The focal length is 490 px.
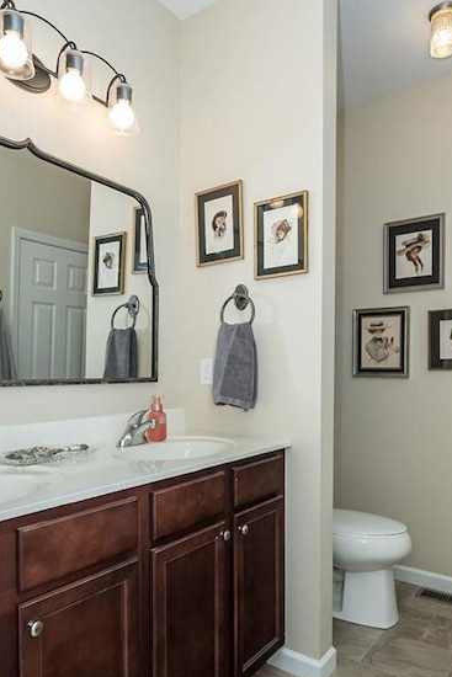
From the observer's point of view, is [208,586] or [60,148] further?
[60,148]

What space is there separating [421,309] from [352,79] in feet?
4.31

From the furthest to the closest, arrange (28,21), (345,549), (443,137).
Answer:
(443,137), (345,549), (28,21)

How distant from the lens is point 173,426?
2.17 m

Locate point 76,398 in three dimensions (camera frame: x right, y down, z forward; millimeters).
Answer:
(-556, 231, 1792)

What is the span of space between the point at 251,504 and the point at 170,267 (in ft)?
3.70

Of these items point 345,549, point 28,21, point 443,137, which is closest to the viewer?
point 28,21

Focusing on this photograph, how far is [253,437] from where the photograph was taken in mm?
1956

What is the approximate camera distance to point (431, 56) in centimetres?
244

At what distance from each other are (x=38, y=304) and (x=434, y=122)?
2.35 metres

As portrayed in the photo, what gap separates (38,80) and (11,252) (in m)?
0.60

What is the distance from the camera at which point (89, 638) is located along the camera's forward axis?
109 centimetres

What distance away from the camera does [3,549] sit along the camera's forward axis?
0.94 meters

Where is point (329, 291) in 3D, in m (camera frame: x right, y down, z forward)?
(0.39, -0.17, 1.93)

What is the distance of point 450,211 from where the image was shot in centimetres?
274

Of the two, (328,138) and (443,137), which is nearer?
(328,138)

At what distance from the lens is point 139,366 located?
206 cm

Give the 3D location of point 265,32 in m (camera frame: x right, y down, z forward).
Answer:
(0.15, -1.22, 2.15)

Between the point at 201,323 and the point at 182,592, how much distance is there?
1.18 m

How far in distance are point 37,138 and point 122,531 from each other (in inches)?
53.2

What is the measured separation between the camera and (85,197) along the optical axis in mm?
1889

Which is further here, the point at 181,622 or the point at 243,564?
the point at 243,564

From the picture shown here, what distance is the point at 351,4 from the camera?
235 centimetres
